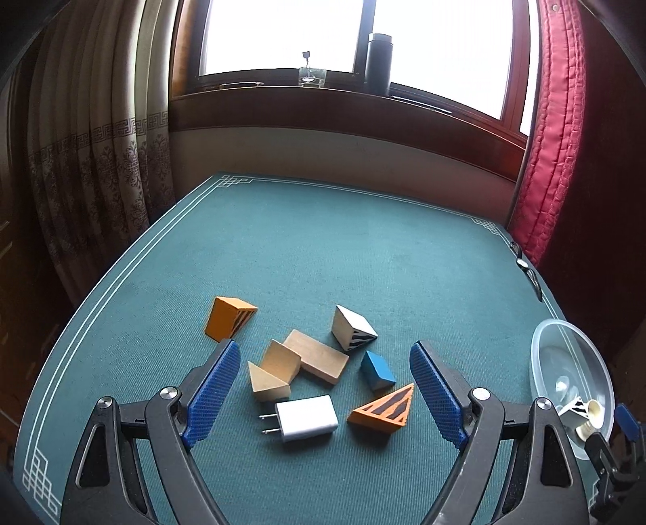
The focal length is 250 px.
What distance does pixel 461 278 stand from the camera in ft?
1.156

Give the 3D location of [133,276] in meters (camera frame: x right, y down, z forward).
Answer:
(-0.265, 0.004, 0.272)

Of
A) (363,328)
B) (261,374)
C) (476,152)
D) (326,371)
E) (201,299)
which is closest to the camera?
(261,374)

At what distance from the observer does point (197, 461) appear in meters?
0.134

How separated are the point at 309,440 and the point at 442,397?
140 mm

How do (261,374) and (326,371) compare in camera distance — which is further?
(326,371)

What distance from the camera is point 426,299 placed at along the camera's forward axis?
1.011 feet

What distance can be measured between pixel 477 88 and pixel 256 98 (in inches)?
26.75

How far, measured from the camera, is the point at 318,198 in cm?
49.9

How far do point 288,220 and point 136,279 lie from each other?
0.866ft

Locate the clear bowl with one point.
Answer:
(543, 343)

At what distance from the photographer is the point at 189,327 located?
0.232 meters

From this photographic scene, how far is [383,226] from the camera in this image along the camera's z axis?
442 millimetres

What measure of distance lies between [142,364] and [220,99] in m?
0.654

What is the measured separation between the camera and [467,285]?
34.0 centimetres

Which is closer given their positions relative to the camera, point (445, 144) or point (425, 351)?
point (425, 351)

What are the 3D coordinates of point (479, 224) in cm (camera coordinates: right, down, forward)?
(39.6, -12.4, 53.2)

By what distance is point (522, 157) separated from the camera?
0.485 meters
